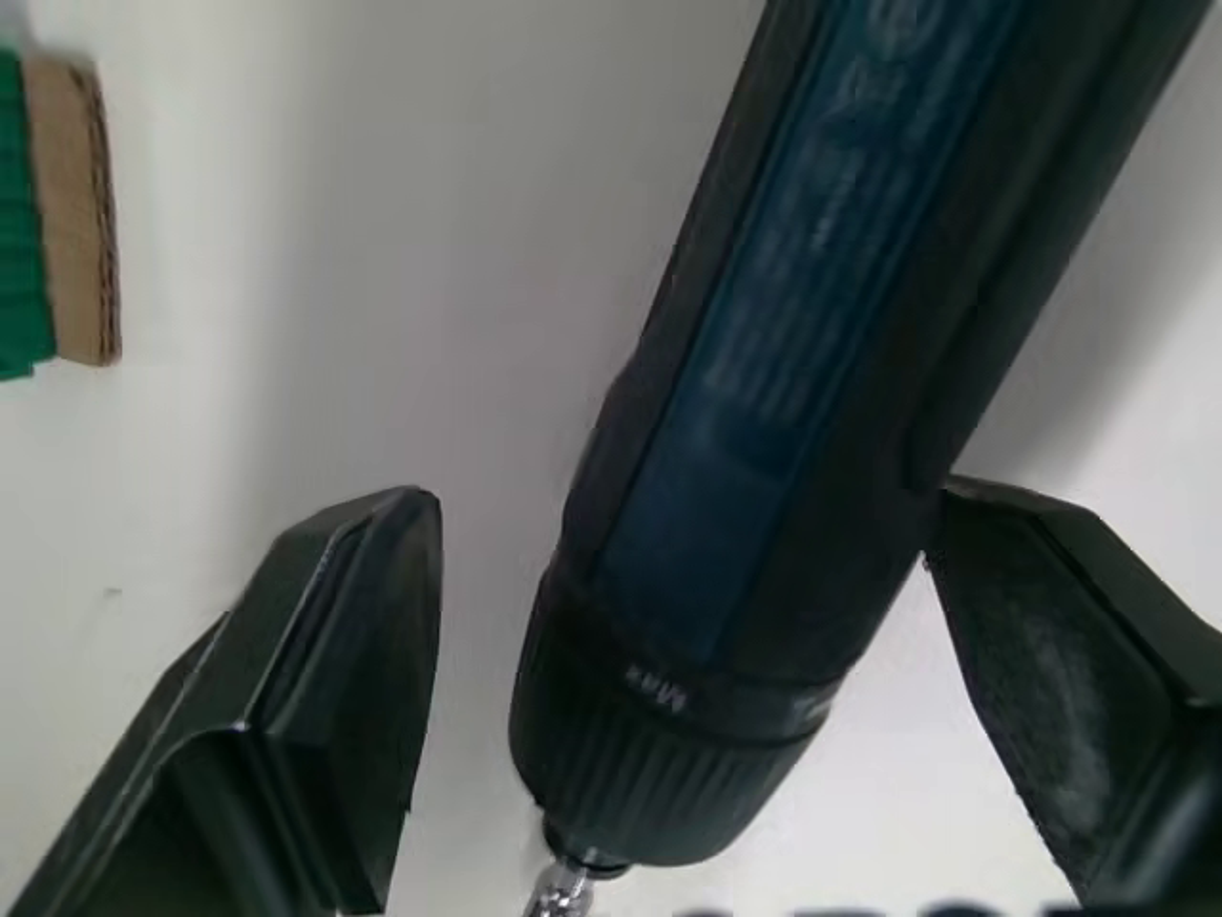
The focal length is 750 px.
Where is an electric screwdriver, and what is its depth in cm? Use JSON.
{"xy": [919, 153], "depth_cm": 6.2}
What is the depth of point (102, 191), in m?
0.11
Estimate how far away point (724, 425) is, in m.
0.07
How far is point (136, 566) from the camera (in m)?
0.13
